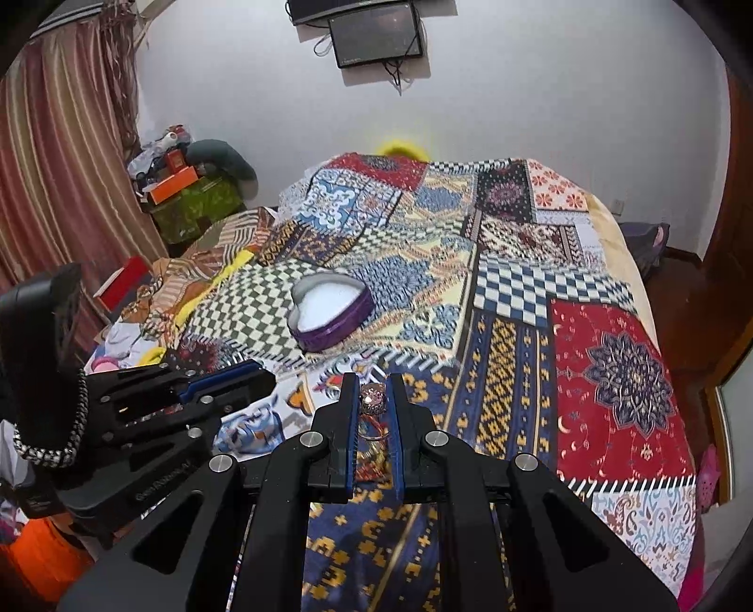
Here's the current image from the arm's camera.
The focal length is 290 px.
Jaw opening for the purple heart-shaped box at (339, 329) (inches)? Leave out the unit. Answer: 3.9
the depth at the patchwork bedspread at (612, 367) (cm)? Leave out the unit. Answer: 19.3
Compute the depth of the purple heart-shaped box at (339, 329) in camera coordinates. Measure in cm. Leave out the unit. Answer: 31.3
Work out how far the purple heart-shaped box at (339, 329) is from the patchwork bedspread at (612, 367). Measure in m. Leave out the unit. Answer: 0.284
